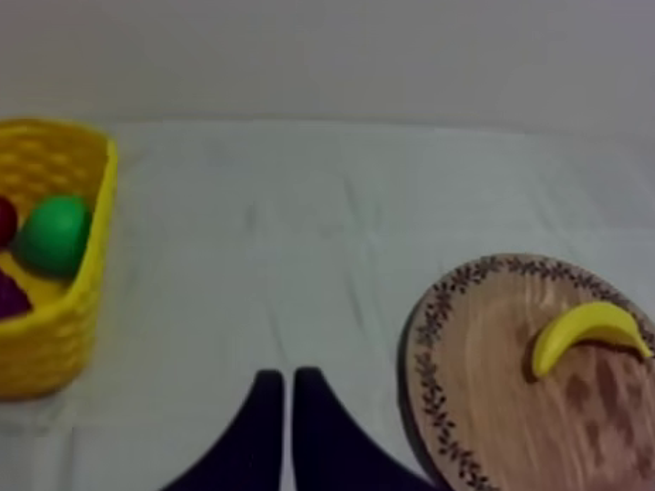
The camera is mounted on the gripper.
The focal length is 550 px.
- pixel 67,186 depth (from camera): 17.9 in.
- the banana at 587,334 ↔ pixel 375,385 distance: 8.4 in.
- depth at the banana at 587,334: 18.4 in.
